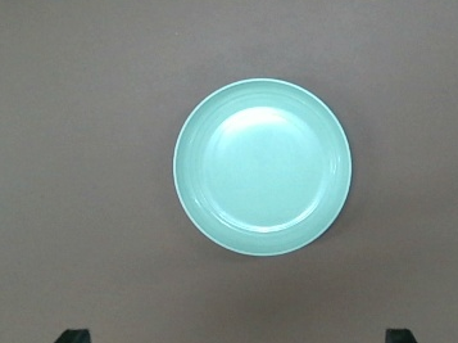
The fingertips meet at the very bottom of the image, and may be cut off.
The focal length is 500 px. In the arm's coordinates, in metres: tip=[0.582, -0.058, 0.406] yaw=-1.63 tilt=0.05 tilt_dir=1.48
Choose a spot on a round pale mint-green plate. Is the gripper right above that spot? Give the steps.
Round pale mint-green plate: pixel (262, 165)
Where the gripper would land: (281, 176)
Offset right in the picture ≈ -0.021 m
Offset up in the picture ≈ 0.013 m
Picture right, in the arm's axes = (cos(yaw), sin(yaw)) = (cos(-1.63), sin(-1.63)) = (-0.059, -0.998)
Picture up, in the arm's axes = (-sin(yaw), cos(yaw)) = (0.998, -0.059)
Move = offset right × picture right + offset up × picture up = -0.021 × (-0.059, -0.998) + 0.013 × (0.998, -0.059) = (0.014, 0.020) m
Target = tip + move = (0.582, -0.058) + (0.014, 0.020) = (0.596, -0.038) m
Length of the move = √(0.014² + 0.020²) = 0.024 m
Lined up (within 0.02 m)? 0.024 ≥ 0.02, so no
